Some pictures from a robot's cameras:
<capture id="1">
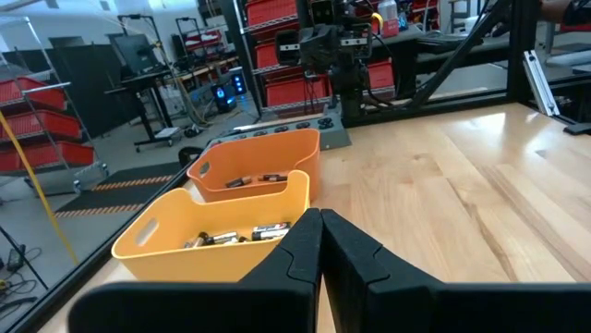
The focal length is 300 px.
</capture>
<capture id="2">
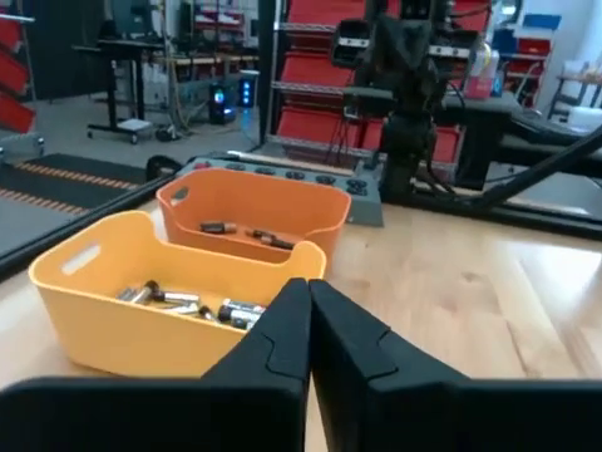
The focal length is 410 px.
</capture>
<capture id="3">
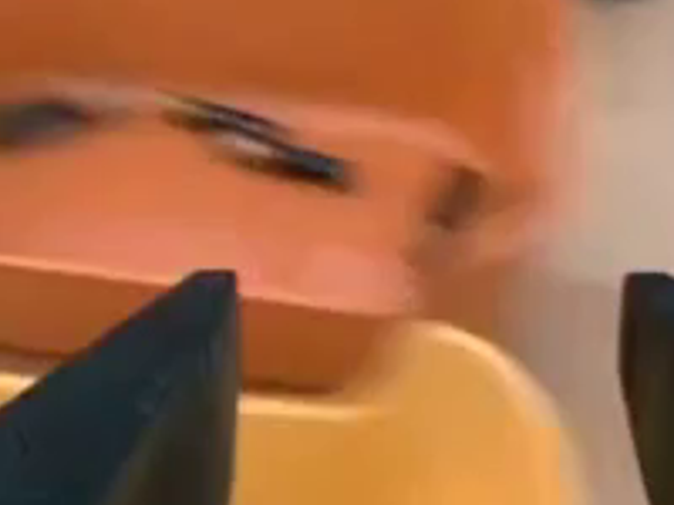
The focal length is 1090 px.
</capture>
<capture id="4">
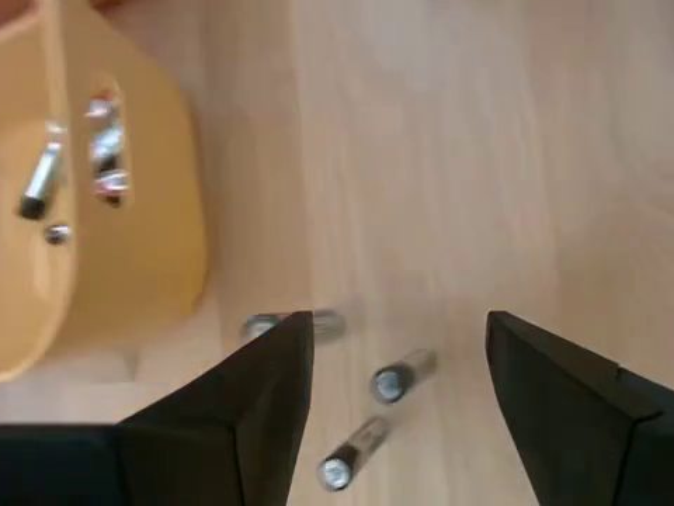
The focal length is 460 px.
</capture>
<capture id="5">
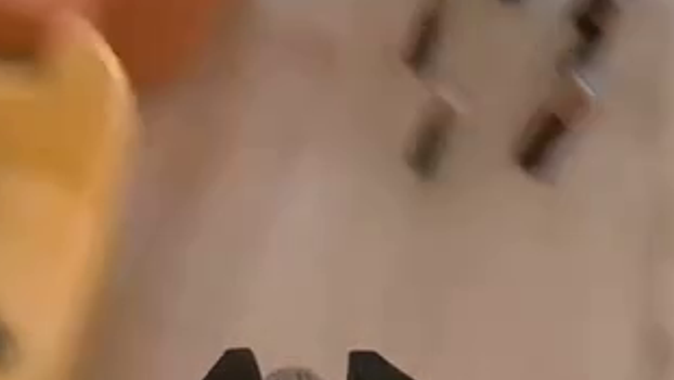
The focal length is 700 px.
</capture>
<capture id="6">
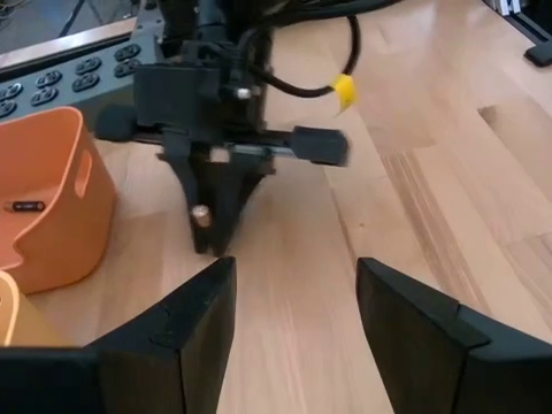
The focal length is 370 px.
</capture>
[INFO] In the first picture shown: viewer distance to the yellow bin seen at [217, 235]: 0.41 metres
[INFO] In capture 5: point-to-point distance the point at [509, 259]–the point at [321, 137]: 0.08 metres
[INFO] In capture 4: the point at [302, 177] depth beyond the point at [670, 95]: 0.05 metres
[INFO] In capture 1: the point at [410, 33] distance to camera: 1.15 metres
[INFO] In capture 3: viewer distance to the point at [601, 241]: 0.35 metres
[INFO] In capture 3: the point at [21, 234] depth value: 0.34 metres
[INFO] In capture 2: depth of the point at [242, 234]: 0.54 metres
